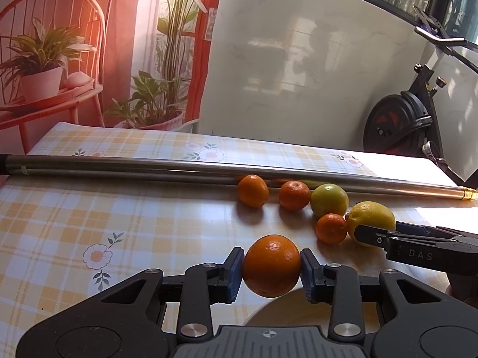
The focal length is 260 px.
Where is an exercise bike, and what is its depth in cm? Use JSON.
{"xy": [401, 124], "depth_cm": 118.2}
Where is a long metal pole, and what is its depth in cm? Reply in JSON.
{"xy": [145, 169], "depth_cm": 29.4}
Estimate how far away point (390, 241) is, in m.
0.213
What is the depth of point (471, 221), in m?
0.421
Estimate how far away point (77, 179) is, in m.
0.271
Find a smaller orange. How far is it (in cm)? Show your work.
Pixel: (331, 226)
Opposite edges: (315, 229), (347, 229)
Size in the image = 347 - 315 = 32 px
Real size: about 3.6 cm
Distance = focal length * real size / size in the image = 260 * 3.6 / 32 = 29.2 cm
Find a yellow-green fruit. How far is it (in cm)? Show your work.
Pixel: (328, 197)
Opposite edges: (310, 201), (348, 198)
Size in the image = sqrt((348 - 310)^2 + (201 - 198)^2) = 38 px
Real size: about 4.8 cm
Distance = focal length * real size / size in the image = 260 * 4.8 / 38 = 32.8 cm
